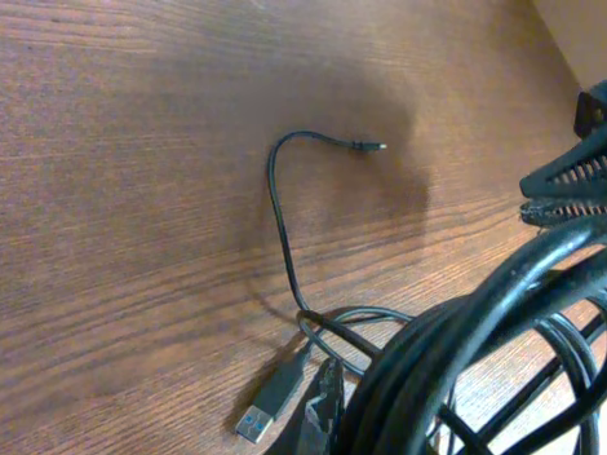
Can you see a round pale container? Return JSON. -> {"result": false}
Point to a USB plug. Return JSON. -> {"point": [261, 416]}
